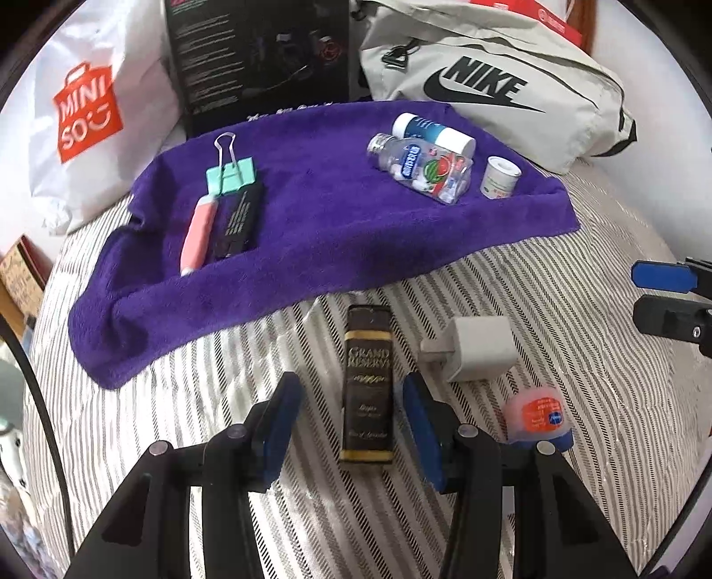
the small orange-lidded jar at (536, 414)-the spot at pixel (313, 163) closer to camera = The small orange-lidded jar at (536, 414)
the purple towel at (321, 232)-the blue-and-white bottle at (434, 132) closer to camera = The purple towel
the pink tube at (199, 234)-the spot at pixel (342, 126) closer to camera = The pink tube at (199, 234)
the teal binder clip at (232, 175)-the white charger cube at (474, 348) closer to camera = The white charger cube
